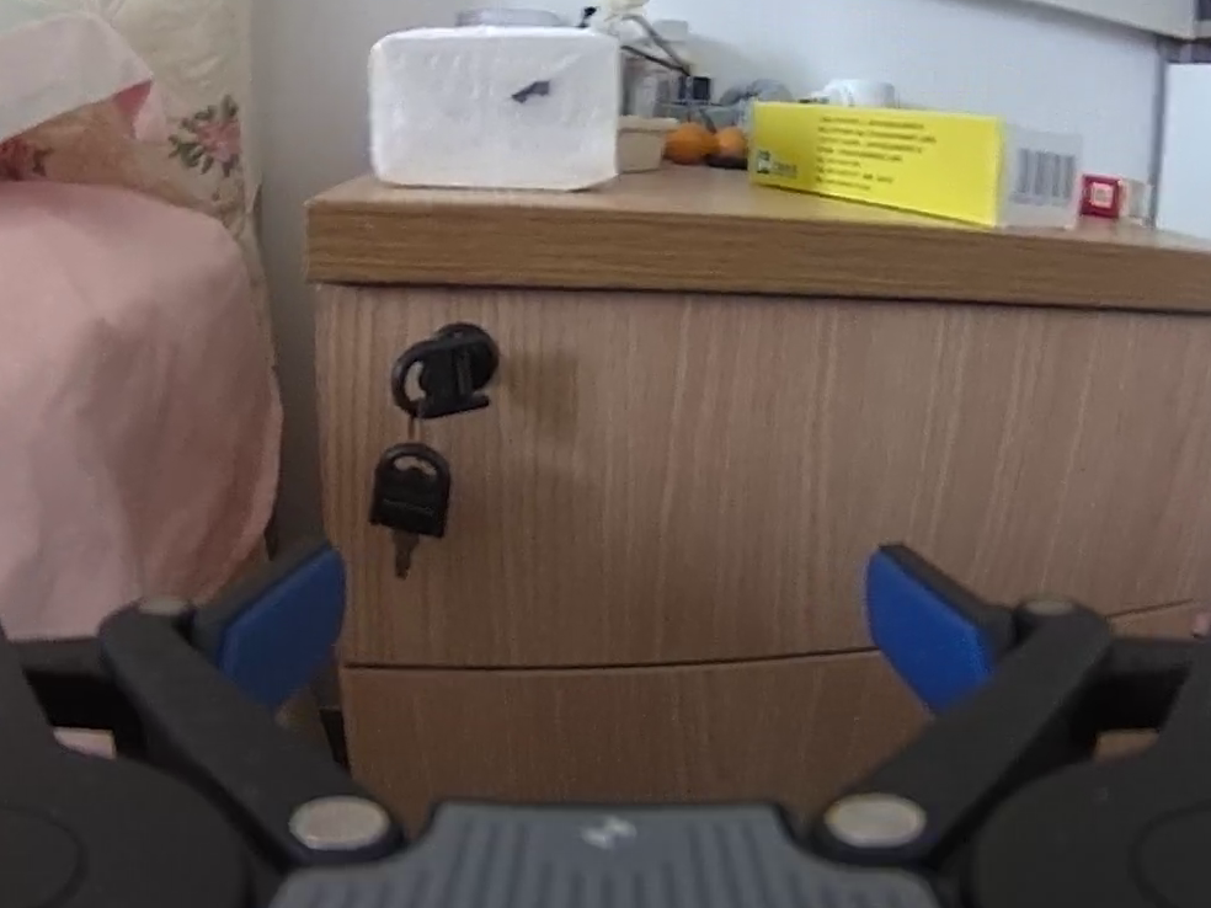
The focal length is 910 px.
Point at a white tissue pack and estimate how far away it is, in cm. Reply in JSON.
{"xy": [475, 110], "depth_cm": 31.7}
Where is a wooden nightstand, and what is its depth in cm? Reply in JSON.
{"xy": [742, 386], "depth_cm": 30.7}
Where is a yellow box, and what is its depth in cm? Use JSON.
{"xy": [947, 165], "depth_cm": 32.9}
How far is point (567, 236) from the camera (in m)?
0.279
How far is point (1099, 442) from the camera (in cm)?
34.2
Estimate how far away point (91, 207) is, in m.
0.426
